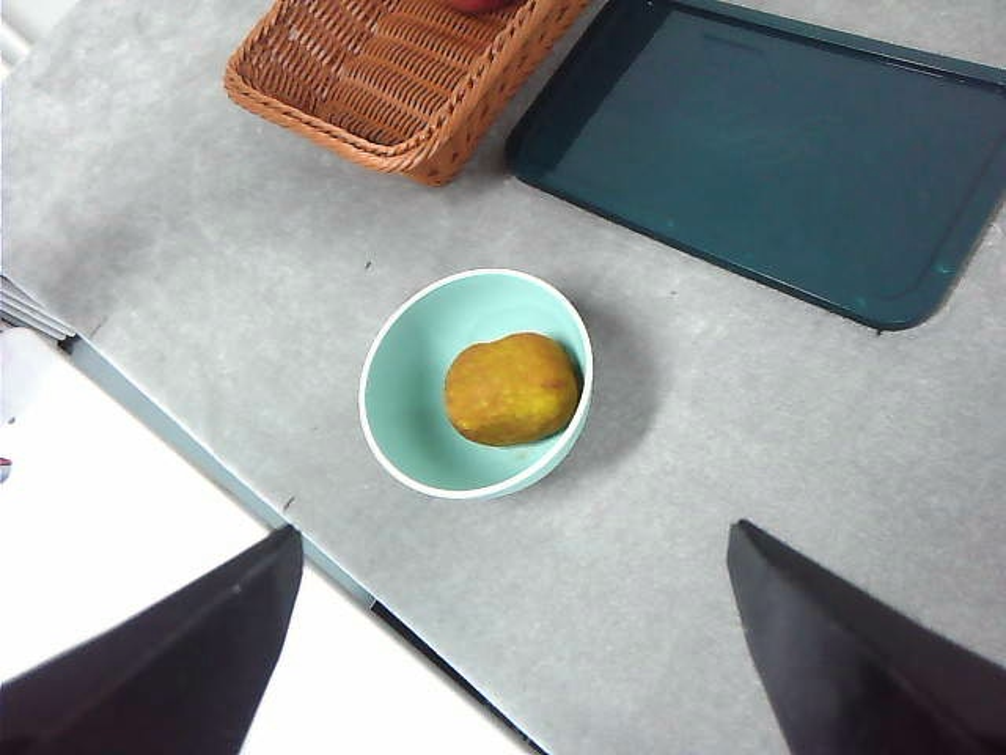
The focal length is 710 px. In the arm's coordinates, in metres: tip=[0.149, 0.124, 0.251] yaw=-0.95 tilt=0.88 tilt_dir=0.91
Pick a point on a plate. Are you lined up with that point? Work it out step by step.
Plate: at (753, 150)
Going straight down, the gripper lands at: (680, 662)
Error right in the image ≈ 0.069 m
Error up in the image ≈ 0.269 m
Image right, in the arm's axes = (cos(yaw), sin(yaw)) = (cos(-0.95), sin(-0.95)) = (0.582, -0.813)
Image up, in the arm's axes = (-sin(yaw), cos(yaw)) = (0.813, 0.582)
Move = error right * image right + error up * image up = 0.069 * (0.582, -0.813) + 0.269 * (0.813, 0.582) = (0.259, 0.100) m
Goal = tip + move = (0.149, 0.124) + (0.259, 0.100) = (0.408, 0.224) m
Length of the move = sqrt(0.259^2 + 0.100^2) = 0.278 m
Lined up (within 0.02 m)? 0.278 >= 0.02, so no
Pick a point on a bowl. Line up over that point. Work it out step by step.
Bowl: at (407, 386)
Going straight down, the gripper lands at: (680, 662)
Error right in the image ≈ -0.127 m
Error up in the image ≈ 0.137 m
Image right, in the arm's axes = (cos(yaw), sin(yaw)) = (cos(-0.95), sin(-0.95)) = (0.582, -0.813)
Image up, in the arm's axes = (-sin(yaw), cos(yaw)) = (0.813, 0.582)
Move = error right * image right + error up * image up = -0.127 * (0.582, -0.813) + 0.137 * (0.813, 0.582) = (0.037, 0.183) m
Goal = tip + move = (0.149, 0.124) + (0.037, 0.183) = (0.186, 0.307) m
Length of the move = sqrt(0.037^2 + 0.183^2) = 0.187 m
Lined up already (within 0.02 m)? 0.187 >= 0.02, so no
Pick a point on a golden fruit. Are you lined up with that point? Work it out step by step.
Golden fruit: at (513, 389)
Going straight down, the gripper lands at: (680, 662)
Error right in the image ≈ -0.063 m
Error up in the image ≈ 0.120 m
Image right, in the arm's axes = (cos(yaw), sin(yaw)) = (cos(-0.95), sin(-0.95)) = (0.582, -0.813)
Image up, in the arm's axes = (-sin(yaw), cos(yaw)) = (0.813, 0.582)
Move = error right * image right + error up * image up = -0.063 * (0.582, -0.813) + 0.120 * (0.813, 0.582) = (0.061, 0.121) m
Goal = tip + move = (0.149, 0.124) + (0.061, 0.121) = (0.210, 0.245) m
Length of the move = sqrt(0.061^2 + 0.121^2) = 0.136 m
Lined up (within 0.02 m)? 0.136 >= 0.02, so no
